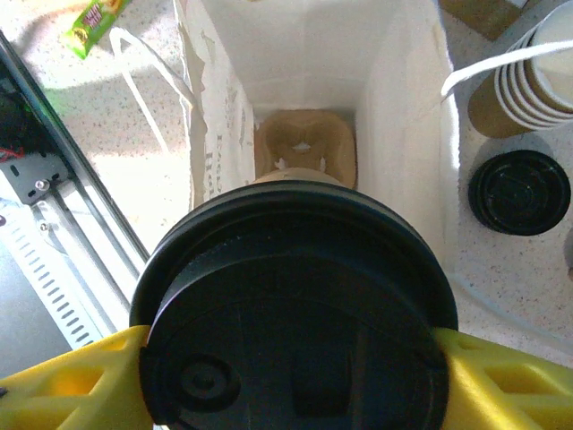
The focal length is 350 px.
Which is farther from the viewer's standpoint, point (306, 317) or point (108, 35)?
point (108, 35)

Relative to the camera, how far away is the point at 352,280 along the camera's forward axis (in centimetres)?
7.1

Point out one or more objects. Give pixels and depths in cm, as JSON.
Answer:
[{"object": "black lid", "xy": [295, 313], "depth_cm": 7.4}, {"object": "carrier", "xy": [304, 143], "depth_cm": 39.1}]

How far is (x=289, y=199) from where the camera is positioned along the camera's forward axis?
0.08 metres

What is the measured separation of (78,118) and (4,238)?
0.17 m

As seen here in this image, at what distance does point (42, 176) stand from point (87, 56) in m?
0.15

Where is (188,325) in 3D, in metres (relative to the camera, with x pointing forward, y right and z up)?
(0.076, -0.022, -0.023)

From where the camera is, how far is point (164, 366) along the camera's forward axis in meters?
0.08

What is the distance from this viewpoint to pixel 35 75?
16.84 inches

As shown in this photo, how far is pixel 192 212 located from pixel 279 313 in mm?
34

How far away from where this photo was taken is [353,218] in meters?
0.08

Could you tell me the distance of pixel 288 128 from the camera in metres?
0.37

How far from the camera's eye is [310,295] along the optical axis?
0.238ft

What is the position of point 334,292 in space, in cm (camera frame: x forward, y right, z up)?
(7.2, 1.0, -1.5)

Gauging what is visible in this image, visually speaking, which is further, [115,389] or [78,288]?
[78,288]

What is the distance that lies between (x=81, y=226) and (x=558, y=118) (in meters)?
0.50

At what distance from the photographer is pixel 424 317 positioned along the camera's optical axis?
79 millimetres

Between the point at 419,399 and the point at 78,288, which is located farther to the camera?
the point at 78,288
